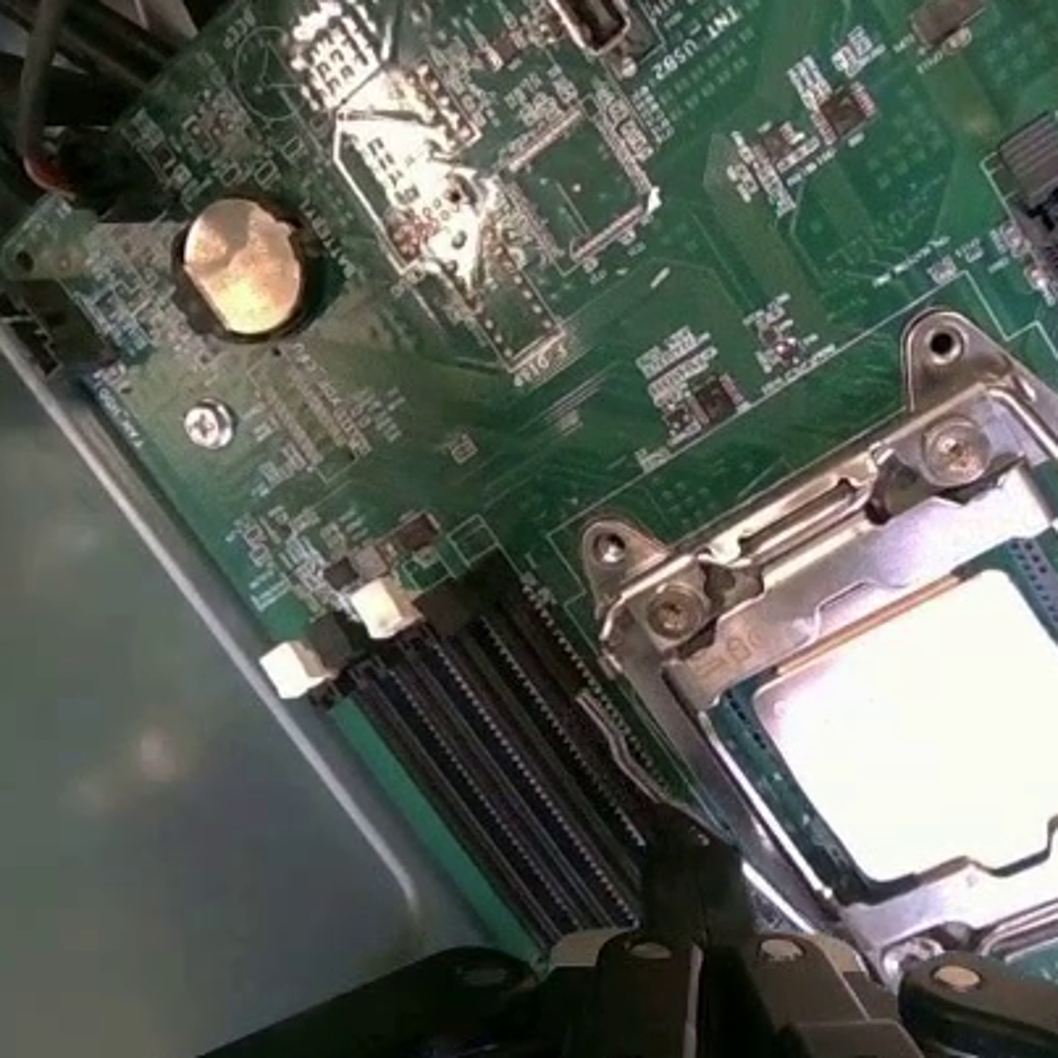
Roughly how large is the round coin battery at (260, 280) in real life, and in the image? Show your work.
Physical size ≈ 2.1 cm
Opposite edges: (207, 209), (293, 324)
Apparent size = √((293 − 207)² + (324 − 209)²) = 144 px
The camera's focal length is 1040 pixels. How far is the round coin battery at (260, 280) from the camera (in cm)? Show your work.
Distance from the camera = focal length × physical size ÷ apparent size = 1040 × 2.1 ÷ 144 = 15.2 cm
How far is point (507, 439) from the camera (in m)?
0.158
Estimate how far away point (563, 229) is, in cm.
14.6
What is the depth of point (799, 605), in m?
0.148
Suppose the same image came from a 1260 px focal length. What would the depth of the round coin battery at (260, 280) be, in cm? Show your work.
Distance from the camera = focal length × physical size ÷ apparent size = 1260 × 2.1 ÷ 144 = 18.4 cm
